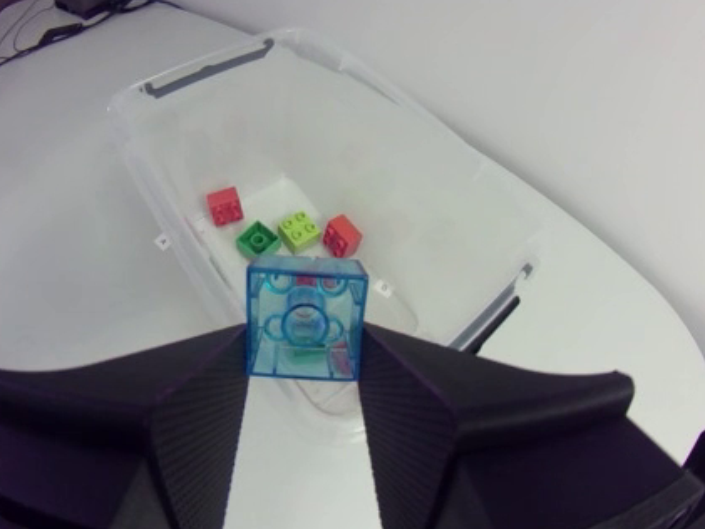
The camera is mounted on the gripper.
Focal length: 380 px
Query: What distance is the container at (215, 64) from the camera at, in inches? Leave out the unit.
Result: 10.5
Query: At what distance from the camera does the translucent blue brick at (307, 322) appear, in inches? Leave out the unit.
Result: 4.0
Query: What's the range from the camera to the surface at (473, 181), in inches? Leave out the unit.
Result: 9.4
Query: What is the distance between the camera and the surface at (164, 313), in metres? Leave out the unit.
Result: 0.330
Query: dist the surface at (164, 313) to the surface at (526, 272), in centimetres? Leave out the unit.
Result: 30.8
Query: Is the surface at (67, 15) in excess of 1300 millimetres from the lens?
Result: No
